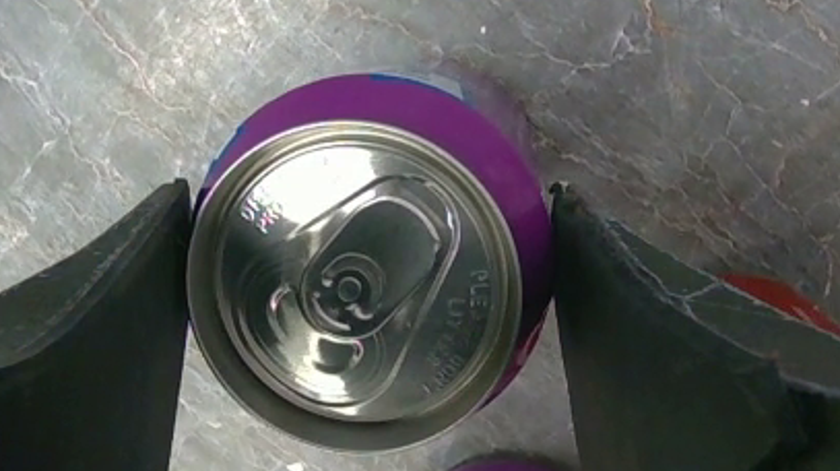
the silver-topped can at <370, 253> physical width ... 5.8 cm
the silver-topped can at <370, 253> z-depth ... 12.7 cm
